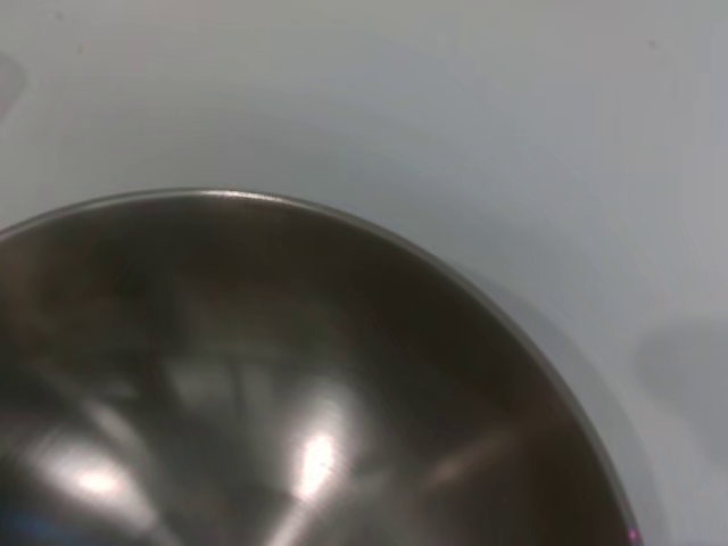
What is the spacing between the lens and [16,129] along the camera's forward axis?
316 mm

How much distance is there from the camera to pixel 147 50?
330mm

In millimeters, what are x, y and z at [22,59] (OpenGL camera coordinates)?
(-166, 102, -330)

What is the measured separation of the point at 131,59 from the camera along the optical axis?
328mm

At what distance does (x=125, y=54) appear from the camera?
0.33 meters

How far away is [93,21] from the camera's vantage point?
339 mm

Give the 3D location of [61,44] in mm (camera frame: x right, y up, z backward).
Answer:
(-148, 110, -333)

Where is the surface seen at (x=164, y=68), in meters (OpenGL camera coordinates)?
(-0.097, 0.096, -0.325)

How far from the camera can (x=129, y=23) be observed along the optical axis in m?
0.34

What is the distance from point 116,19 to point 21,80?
0.05 meters

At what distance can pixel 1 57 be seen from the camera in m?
0.33

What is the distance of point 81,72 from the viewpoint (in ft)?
1.07

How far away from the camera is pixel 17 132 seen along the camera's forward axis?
12.42 inches
